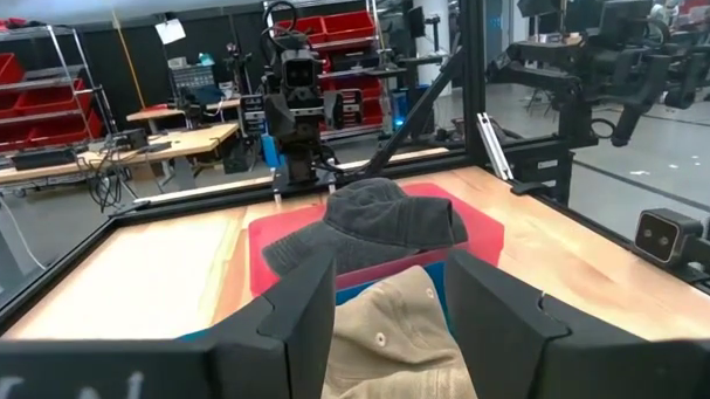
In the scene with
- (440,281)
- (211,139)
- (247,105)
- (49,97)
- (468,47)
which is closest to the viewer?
(440,281)

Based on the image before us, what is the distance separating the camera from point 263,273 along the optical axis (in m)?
0.367

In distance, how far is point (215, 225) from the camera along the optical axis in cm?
69.8

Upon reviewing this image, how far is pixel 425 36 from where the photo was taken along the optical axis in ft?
12.501

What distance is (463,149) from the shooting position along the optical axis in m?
0.847

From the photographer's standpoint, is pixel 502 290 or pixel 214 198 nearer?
pixel 502 290

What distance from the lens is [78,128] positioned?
3.460 m

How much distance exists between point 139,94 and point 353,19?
7.085ft

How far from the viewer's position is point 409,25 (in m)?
3.746

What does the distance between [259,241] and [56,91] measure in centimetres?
404.1

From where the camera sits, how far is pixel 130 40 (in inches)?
137.09

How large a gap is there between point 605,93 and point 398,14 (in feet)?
11.319

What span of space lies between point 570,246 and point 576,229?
0.049 metres

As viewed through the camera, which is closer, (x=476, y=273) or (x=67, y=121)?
(x=476, y=273)

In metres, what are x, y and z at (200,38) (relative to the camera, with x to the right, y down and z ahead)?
(-1.457, -1.523, 3.566)

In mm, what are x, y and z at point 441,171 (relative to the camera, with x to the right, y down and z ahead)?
(186, -60, 812)

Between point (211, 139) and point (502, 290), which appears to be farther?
point (211, 139)

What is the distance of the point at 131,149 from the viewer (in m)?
2.190

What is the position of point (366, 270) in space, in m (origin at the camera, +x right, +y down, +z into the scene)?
(0.011, 0.064, 0.342)

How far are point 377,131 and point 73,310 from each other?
11.157 ft

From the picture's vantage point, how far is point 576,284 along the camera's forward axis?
0.386 meters

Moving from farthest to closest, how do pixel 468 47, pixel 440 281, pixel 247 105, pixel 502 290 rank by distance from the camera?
pixel 468 47 > pixel 247 105 > pixel 440 281 > pixel 502 290

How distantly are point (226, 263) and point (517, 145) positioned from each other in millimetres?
627
